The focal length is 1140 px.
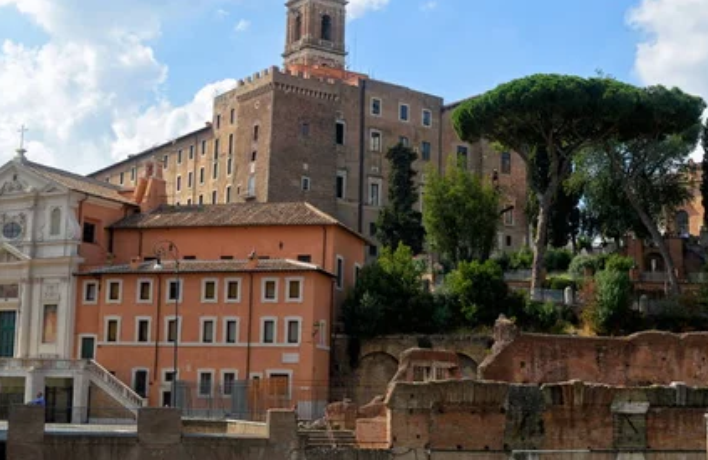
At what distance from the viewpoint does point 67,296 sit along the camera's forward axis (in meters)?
50.2

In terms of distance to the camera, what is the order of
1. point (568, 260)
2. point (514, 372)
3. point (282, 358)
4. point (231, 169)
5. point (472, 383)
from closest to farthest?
point (472, 383)
point (514, 372)
point (282, 358)
point (568, 260)
point (231, 169)

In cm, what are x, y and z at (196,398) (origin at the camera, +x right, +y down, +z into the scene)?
(-589, 634, 4293)

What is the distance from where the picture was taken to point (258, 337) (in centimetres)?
4617

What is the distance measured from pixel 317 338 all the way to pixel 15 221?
1642 centimetres

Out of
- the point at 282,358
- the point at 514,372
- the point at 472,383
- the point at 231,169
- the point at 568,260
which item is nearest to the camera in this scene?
the point at 472,383

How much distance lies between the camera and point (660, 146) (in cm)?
6017

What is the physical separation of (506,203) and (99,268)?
111ft

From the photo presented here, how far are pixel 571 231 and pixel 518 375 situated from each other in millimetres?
31723

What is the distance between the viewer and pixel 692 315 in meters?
49.7

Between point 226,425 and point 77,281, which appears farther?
point 77,281

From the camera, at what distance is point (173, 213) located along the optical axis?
53.6 meters

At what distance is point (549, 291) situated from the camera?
51.1 meters

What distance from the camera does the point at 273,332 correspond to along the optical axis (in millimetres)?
46148

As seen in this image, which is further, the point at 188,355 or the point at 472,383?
the point at 188,355

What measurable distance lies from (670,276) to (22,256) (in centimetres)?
2942

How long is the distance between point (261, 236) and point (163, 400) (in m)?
8.54

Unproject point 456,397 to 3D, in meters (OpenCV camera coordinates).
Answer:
(2.32, 3.80, 25.77)

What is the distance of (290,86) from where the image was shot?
7168cm

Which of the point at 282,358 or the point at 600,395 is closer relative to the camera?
the point at 600,395

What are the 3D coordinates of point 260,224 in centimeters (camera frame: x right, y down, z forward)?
(-412, -22, 5023)

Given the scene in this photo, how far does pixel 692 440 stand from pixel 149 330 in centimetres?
2675

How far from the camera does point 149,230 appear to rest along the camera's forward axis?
52.1 meters
